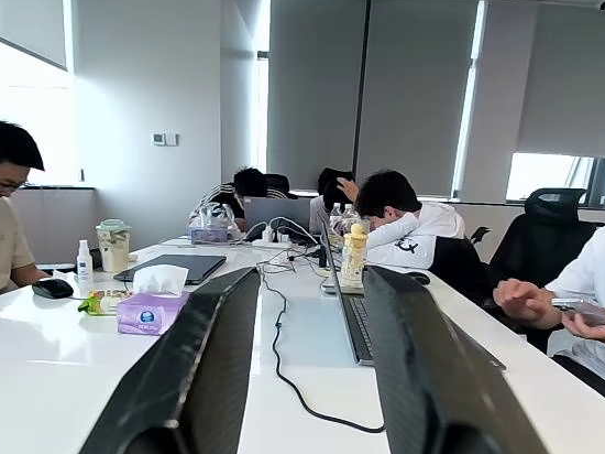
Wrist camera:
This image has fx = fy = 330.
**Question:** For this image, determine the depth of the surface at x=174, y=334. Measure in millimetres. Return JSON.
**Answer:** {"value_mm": 64}

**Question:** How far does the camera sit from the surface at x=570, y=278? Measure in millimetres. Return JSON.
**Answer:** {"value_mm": 886}

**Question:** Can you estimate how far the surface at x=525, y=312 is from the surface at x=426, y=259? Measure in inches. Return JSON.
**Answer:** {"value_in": 19.7}

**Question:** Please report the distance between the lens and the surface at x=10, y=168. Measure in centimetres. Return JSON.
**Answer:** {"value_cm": 105.0}

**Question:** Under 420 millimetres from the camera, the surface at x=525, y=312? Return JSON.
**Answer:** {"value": false}

